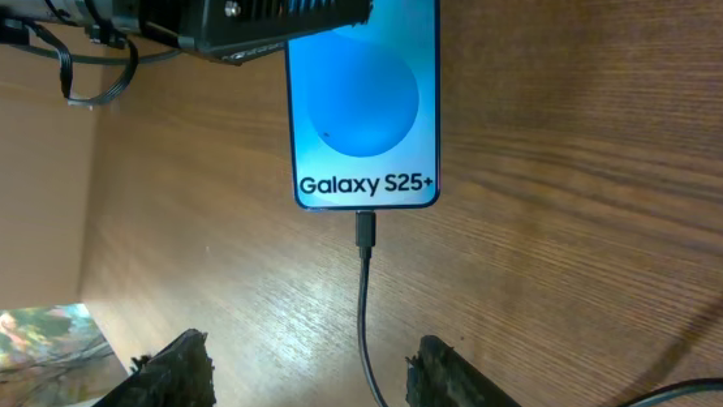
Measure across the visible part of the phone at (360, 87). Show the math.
Actual size: about 7.4 cm
Edges: (288, 88), (438, 86)
Size in the image = sqrt((438 - 288)^2 + (88 - 86)^2) = 150 px
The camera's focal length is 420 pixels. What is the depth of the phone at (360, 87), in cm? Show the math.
Distance = focal length * actual size / size in the image = 420 * 7.4 / 150 = 20.7 cm
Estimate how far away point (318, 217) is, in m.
0.340
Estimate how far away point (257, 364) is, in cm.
39.1
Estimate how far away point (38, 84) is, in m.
0.719
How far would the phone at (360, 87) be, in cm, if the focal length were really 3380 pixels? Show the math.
Distance = focal length * actual size / size in the image = 3380 * 7.4 / 150 = 166.7 cm
